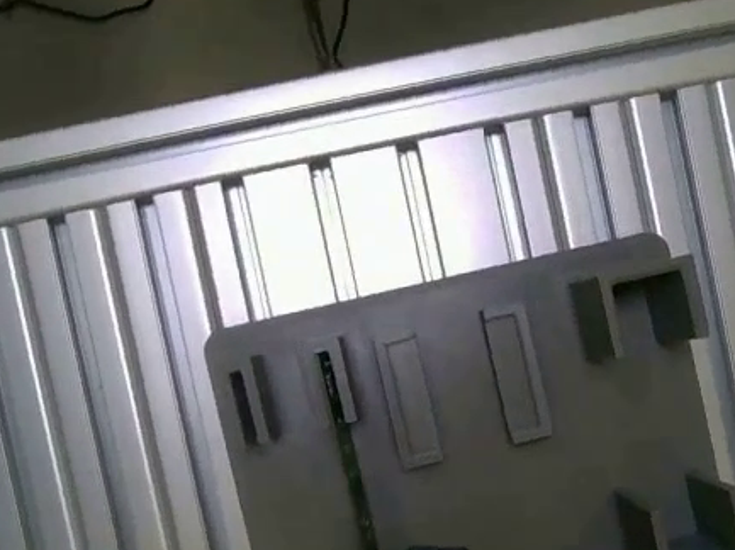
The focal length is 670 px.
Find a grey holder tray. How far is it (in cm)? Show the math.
Location: (521, 401)
Edges: (251, 537), (708, 442)
Size in the image = √((708 − 251)² + (537 − 442)²) = 467 px
Physical size ≈ 20.5 cm
Distance = focal length × physical size / size in the image = 670 × 20.5 / 467 = 29.4 cm
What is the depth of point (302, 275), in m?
0.297
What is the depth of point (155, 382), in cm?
29.7
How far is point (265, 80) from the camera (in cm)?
112.9
